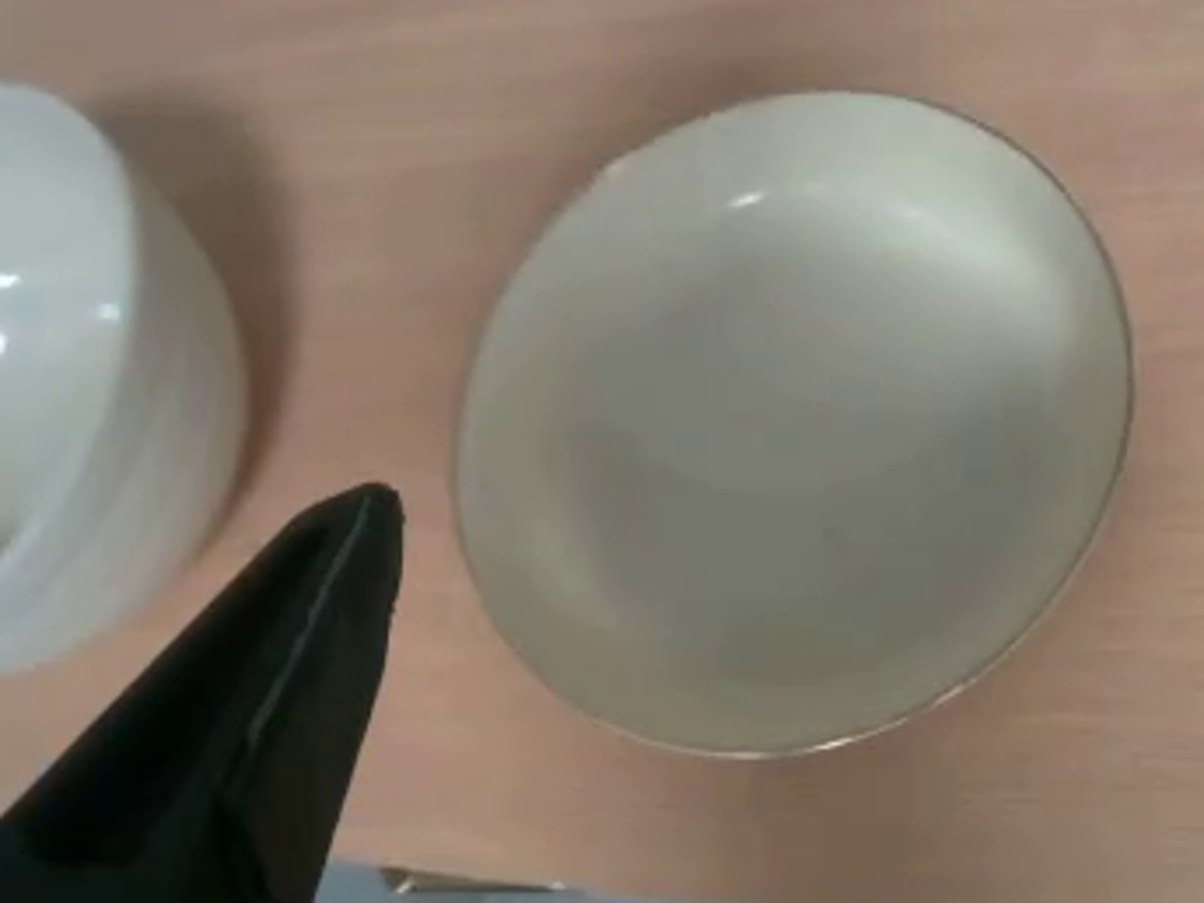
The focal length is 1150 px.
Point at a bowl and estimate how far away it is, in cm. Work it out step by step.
Pixel: (792, 428)
Endpoints: (460, 425), (1128, 425)
Apparent span = 1128 − 460 = 668 px
Real span ≈ 14.5 cm
Distance from the camera = focal length × real span / apparent span = 1150 × 14.5 / 668 = 25.0 cm
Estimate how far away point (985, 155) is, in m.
0.242
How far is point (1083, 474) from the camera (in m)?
0.226
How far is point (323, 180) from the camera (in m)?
0.329
